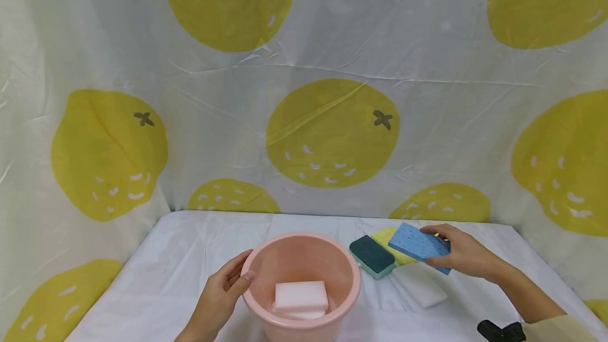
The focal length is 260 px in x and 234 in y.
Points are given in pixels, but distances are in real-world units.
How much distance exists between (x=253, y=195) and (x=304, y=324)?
45.4 centimetres

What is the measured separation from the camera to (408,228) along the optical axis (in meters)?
0.57

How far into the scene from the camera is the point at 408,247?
20.73 inches

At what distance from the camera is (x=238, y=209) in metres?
0.80

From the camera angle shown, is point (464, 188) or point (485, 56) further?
point (464, 188)

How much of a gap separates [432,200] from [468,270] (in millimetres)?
312

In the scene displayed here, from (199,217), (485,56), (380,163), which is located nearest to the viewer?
(485,56)

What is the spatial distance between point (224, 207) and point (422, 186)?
572 millimetres

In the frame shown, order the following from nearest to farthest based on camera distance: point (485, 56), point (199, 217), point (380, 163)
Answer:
point (485, 56) < point (380, 163) < point (199, 217)

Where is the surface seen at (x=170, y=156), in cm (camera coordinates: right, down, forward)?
(-36.5, -4.3, 71.6)

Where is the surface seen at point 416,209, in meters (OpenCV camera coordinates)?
(0.316, 0.122, 0.751)

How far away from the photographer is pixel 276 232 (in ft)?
2.43

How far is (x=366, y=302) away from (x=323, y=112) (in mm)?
462

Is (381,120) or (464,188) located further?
(464,188)

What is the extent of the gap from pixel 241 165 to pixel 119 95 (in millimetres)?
322

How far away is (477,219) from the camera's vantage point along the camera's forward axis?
0.76m

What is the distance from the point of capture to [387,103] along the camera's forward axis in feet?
1.99

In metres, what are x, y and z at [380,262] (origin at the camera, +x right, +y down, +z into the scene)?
(0.171, 0.230, 0.595)

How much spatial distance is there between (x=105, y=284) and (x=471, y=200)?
93.0 centimetres

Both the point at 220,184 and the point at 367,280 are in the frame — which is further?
the point at 220,184

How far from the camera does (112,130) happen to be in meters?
0.58

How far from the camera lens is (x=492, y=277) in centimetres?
43.6

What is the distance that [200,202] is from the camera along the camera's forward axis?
80.0cm
